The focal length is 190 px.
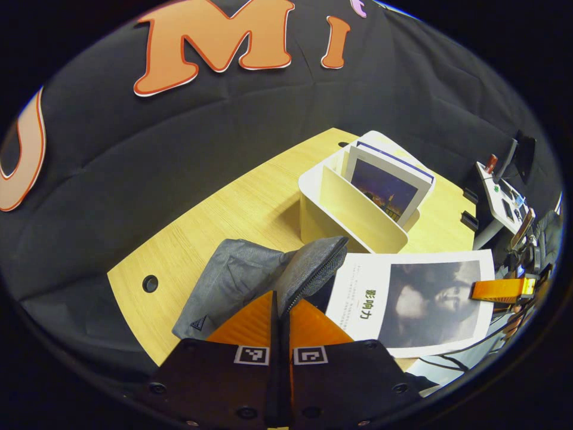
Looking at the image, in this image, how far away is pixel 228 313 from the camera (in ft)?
1.068

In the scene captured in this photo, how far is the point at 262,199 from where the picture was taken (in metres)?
0.562

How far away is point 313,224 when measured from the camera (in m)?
0.385

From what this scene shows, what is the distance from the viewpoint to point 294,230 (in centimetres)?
48.7

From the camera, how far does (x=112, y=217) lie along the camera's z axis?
1.037 feet

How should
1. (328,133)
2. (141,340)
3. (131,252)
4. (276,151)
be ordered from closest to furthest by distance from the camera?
(141,340)
(131,252)
(276,151)
(328,133)

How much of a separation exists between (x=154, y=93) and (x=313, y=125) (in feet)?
2.112

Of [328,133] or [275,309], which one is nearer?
[275,309]

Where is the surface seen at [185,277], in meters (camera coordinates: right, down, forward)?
(-0.246, 0.174, 0.398)

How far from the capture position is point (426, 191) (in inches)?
10.32

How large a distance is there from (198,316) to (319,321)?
34.7 cm

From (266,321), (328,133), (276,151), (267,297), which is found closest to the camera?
(266,321)

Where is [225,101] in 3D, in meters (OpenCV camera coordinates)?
(-0.135, -0.297, 0.349)

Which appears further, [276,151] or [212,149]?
[276,151]

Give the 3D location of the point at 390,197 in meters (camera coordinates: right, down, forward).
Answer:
(0.207, -0.039, 0.338)

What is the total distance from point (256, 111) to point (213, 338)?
54.4 cm

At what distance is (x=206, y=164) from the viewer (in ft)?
1.515

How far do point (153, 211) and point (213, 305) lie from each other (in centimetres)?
31.3

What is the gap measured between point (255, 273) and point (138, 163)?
0.370 meters

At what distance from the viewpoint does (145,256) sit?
1.420 ft

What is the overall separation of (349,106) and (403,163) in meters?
0.732

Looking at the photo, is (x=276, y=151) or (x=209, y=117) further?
(x=276, y=151)

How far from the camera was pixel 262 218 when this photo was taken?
0.518m
